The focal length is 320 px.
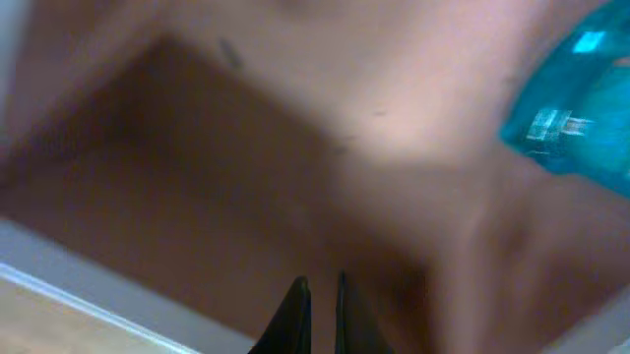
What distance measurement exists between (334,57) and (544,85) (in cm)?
9.4

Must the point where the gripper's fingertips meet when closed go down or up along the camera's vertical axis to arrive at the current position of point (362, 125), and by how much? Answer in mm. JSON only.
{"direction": "up", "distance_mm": 61}

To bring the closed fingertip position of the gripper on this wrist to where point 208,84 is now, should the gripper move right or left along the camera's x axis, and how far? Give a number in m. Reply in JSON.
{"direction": "left", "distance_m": 0.051}

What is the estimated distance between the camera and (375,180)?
17.5 cm

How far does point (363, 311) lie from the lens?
70mm

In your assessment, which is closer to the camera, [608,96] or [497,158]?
[608,96]

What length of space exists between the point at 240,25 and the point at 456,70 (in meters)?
0.104

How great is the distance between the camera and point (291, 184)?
176mm

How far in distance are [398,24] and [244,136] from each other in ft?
0.301

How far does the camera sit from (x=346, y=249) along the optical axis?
0.192 metres

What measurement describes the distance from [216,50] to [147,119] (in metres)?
0.051

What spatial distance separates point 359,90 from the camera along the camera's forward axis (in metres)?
0.157

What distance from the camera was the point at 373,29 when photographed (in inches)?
5.78

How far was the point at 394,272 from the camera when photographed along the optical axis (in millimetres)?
199

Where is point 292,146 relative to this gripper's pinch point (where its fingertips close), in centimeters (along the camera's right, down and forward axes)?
(-1.0, -5.1, 7.3)

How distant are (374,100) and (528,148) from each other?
72mm

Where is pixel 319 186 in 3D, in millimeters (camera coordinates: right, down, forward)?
(4, 6, 176)

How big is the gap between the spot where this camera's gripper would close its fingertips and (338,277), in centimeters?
10.5

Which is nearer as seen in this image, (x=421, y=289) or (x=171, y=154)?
(x=171, y=154)

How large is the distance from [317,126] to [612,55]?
0.395 feet

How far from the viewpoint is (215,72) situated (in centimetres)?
15.4

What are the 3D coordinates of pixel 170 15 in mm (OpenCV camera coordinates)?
(-65, -74, 145)

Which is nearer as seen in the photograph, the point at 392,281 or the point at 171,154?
the point at 171,154

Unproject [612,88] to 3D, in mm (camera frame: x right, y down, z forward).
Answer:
(104, -30, 109)

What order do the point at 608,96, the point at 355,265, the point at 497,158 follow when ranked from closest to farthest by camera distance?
the point at 608,96
the point at 497,158
the point at 355,265

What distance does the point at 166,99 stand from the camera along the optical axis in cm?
15.9

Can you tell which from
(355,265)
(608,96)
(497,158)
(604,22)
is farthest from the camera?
(355,265)
